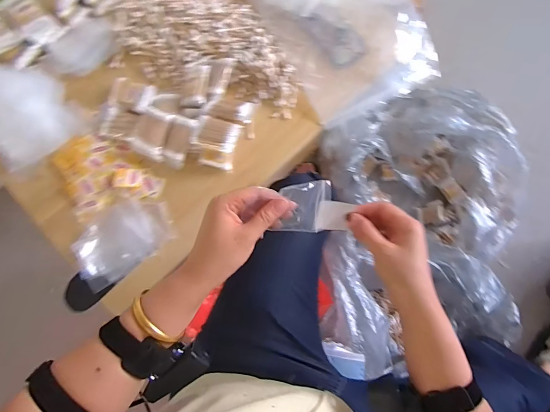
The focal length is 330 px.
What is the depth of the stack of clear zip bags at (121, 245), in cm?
56.9
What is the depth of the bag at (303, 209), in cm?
37.8
